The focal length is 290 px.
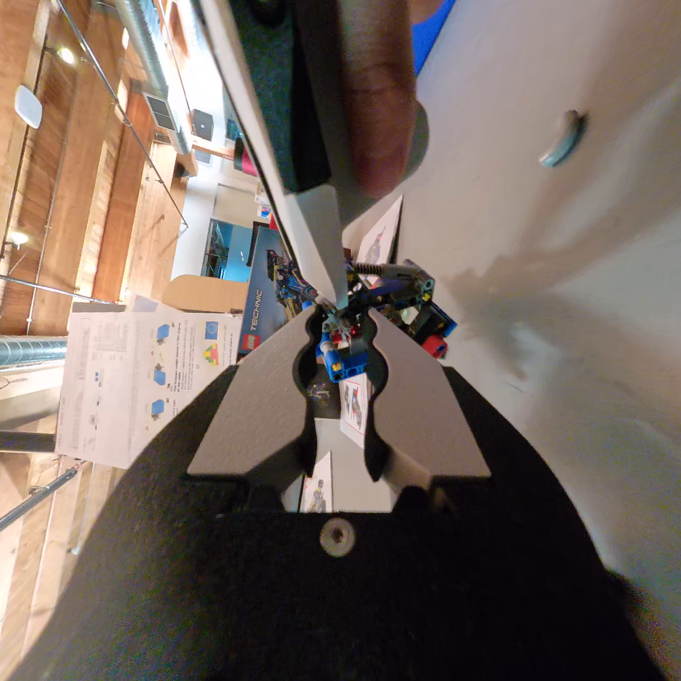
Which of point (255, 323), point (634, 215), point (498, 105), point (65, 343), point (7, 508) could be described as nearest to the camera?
point (634, 215)

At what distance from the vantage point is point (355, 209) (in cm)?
10.2

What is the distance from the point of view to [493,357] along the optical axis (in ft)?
0.505

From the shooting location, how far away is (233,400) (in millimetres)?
83

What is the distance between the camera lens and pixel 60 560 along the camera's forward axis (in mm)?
4566

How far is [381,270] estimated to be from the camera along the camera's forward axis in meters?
0.144

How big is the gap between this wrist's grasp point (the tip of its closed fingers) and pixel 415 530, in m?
0.113

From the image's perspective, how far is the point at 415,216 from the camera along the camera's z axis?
0.873 ft

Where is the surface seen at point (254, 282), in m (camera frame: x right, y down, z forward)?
(-0.114, -0.077, 0.378)

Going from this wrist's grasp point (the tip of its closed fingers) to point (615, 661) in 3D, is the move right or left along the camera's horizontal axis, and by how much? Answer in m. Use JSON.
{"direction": "right", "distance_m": 0.039}

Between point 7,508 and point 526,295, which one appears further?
point 7,508

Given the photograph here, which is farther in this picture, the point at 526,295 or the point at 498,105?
the point at 498,105

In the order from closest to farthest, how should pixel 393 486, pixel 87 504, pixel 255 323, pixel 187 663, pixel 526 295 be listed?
pixel 187 663, pixel 393 486, pixel 526 295, pixel 255 323, pixel 87 504

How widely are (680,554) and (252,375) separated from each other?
13.4 cm

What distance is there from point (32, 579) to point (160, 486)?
280.22 inches

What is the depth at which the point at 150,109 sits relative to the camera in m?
4.451

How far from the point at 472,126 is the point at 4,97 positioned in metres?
4.178

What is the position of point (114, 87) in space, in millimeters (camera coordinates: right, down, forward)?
(-2969, -3318, 3752)

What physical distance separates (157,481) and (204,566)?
0.97 inches

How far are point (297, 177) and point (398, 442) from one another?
74 mm

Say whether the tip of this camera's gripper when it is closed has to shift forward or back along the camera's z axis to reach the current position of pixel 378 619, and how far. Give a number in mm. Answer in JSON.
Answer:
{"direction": "back", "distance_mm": 111}

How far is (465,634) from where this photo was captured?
40 millimetres

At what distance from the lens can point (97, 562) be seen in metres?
0.050

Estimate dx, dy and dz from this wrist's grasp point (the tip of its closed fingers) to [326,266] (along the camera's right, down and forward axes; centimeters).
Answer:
(-0.5, -1.3, -4.6)

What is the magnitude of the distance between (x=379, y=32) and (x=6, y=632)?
7135 mm

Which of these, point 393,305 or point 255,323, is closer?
point 393,305

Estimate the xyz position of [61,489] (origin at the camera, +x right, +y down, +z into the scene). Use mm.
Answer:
(-4380, 2336, 4486)
